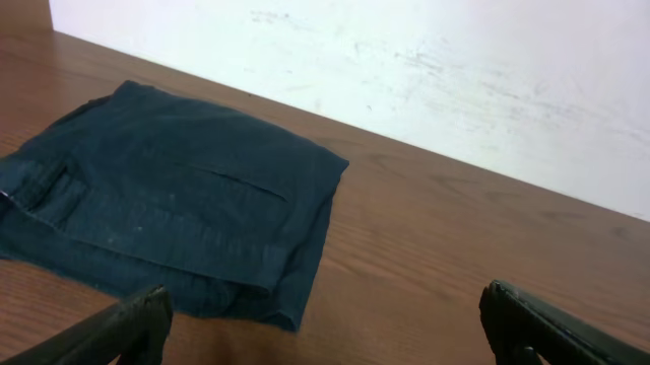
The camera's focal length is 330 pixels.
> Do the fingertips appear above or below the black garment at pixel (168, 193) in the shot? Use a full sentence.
In the shot, the fingertips are below the black garment at pixel (168, 193).
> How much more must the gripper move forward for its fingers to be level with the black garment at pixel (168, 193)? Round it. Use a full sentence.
Projected onto the approach axis, the distance from the fingertips to the black garment comes to 7 inches.
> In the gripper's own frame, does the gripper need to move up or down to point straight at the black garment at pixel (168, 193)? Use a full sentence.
For pointing at the black garment at pixel (168, 193), the required vertical shift in the gripper frame is down.
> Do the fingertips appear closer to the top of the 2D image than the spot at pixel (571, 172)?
No.
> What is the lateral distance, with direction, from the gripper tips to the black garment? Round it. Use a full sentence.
Measured sideways from the fingers, the position of the black garment is 5 inches left.
